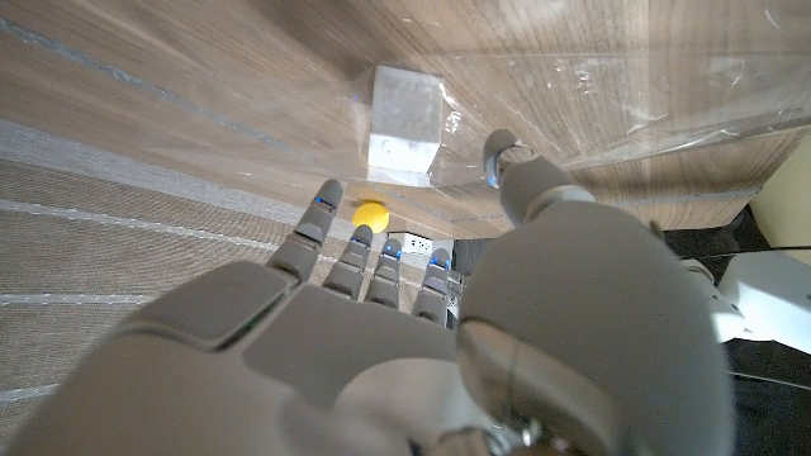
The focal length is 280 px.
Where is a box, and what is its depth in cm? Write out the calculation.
Location: (406, 124)
Edge pixels: (370, 124), (439, 129)
Size in pixels = sqrt((439 - 370)^2 + (129 - 124)^2) = 69 px
Real size: about 5.4 cm
Depth = focal length * real size / size in pixels = 280 * 5.4 / 69 = 21.9 cm
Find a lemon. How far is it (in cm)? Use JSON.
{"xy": [369, 214], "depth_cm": 54.2}
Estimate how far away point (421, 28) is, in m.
0.173
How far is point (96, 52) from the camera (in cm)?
21.0
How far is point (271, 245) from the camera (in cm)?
60.3
